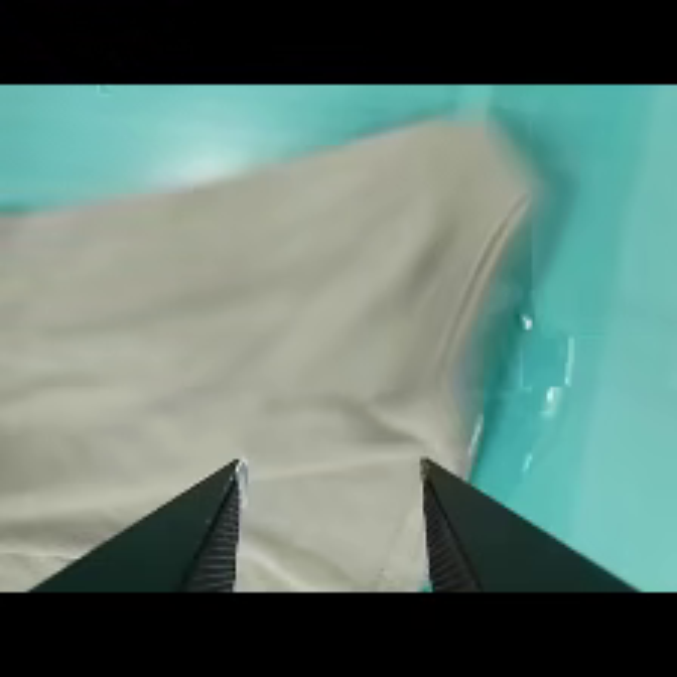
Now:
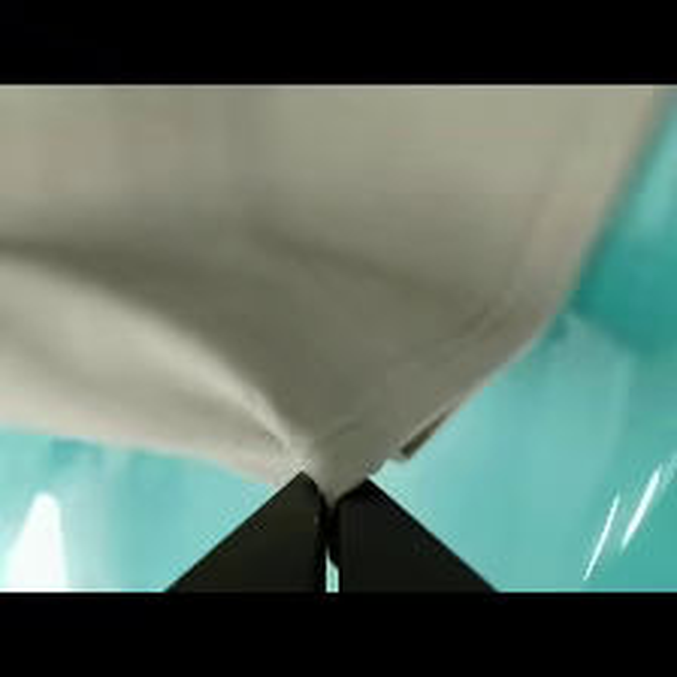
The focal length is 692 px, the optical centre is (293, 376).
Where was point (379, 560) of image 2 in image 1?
on the gripper
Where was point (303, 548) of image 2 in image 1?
on the gripper
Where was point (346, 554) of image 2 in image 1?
on the gripper
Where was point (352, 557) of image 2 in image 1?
on the gripper
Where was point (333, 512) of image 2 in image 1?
on the gripper
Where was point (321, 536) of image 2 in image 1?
on the gripper
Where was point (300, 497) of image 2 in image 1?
on the gripper
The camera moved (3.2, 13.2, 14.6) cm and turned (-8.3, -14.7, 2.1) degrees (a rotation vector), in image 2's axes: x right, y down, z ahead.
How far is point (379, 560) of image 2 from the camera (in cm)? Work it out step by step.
Match in image 1: it moves with the camera, so can't triangulate
Estimated depth ≈ 11.6 cm
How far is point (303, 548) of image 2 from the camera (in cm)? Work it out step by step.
Match in image 1: it moves with the camera, so can't triangulate
Estimated depth ≈ 11.7 cm
